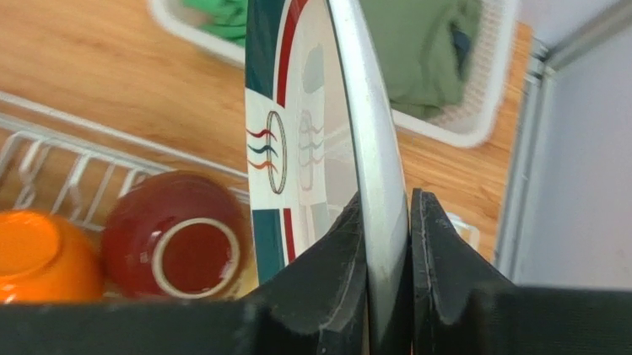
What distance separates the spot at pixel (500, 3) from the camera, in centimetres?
The spot at pixel (500, 3) sits about 59.0 centimeters away.
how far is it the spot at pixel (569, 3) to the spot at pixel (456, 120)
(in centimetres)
They're about 24.2 centimeters apart.
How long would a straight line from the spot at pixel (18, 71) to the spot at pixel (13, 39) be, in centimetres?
They're about 3.3 centimeters apart.
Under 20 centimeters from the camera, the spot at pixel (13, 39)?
no
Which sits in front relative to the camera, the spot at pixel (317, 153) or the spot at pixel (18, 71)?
the spot at pixel (317, 153)
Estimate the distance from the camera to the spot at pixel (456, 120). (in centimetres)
I'd estimate 58.0 centimeters.
